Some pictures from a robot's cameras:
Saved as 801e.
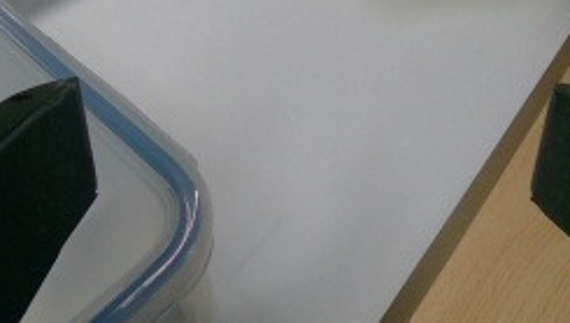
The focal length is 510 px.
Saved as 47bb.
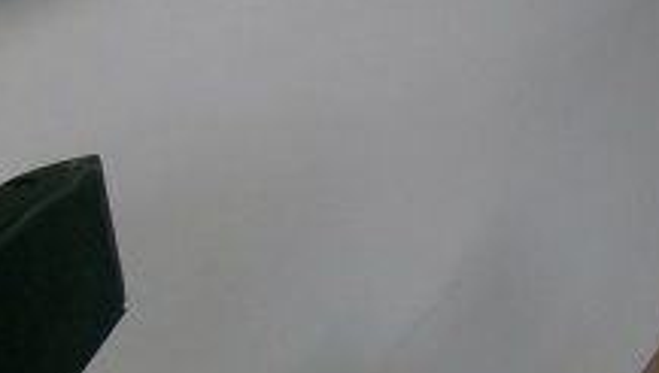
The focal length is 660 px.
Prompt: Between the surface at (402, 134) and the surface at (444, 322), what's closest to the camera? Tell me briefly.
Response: Closer: the surface at (444, 322)

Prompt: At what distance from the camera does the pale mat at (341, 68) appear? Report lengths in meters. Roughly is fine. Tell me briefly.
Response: About 0.20m from the camera.

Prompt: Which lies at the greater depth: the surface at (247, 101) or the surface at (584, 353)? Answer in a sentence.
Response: The surface at (247, 101) is more distant.

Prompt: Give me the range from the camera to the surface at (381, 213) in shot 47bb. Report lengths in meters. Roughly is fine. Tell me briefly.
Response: About 0.17m.

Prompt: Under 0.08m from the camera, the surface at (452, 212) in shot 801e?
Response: No

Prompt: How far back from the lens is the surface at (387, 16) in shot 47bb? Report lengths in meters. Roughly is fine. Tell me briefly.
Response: Estimated at 0.22m.

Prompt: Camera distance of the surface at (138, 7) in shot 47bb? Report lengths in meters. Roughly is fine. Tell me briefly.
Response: About 0.22m.

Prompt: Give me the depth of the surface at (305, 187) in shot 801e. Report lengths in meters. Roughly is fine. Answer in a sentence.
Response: It's roughly 0.19m from the lens.

